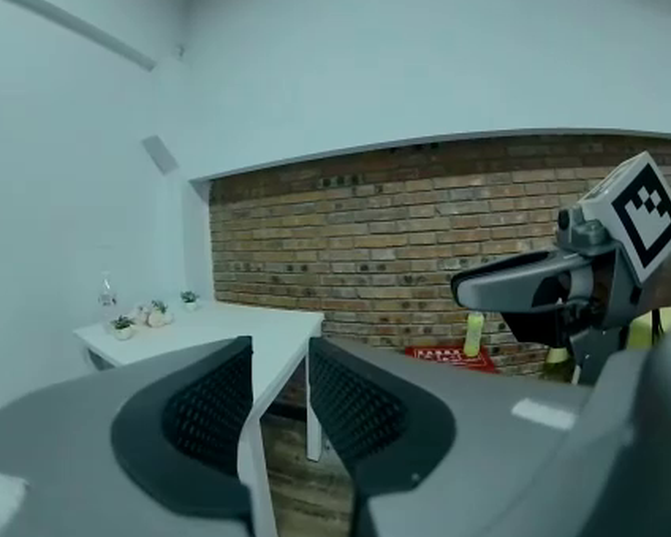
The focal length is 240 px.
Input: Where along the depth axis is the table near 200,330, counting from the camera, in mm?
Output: 754 mm.
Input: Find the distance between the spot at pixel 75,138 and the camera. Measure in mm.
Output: Around 511 mm.
